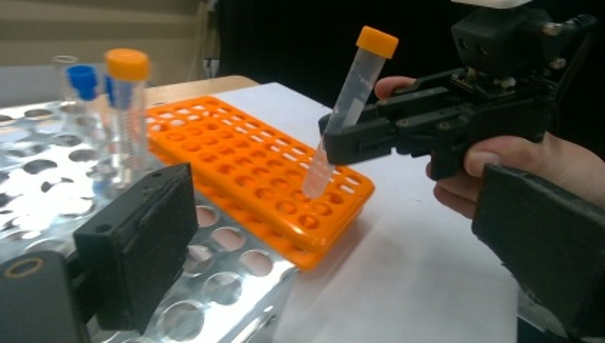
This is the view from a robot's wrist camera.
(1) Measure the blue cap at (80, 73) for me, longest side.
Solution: Maybe 2.0 cm.
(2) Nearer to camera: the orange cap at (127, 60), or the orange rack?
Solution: The orange cap is closer to the camera.
